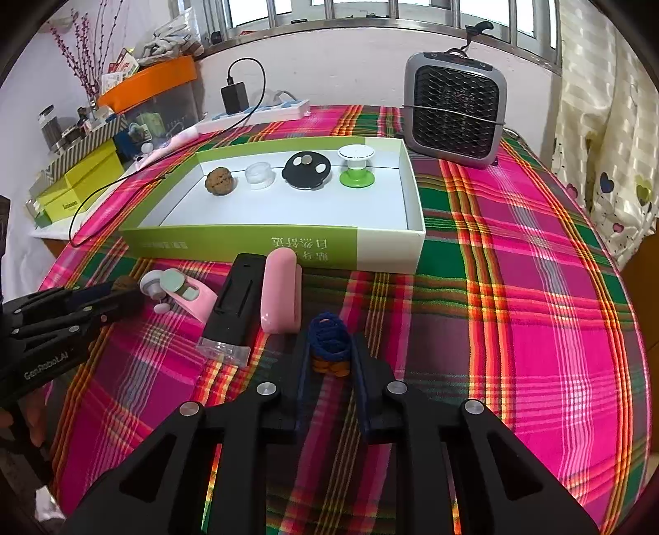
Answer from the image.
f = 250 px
Hey, how wide's the pink case near 282,279 (inches)? About 0.8 inches.
Can you see whether the grey heater near 454,112 or the pink case near 282,279 is farther from the camera? The grey heater, it's more distant.
How far do you reckon the grey heater near 454,112 is from the pink case near 282,279 (inches)? Approximately 9.5 inches.
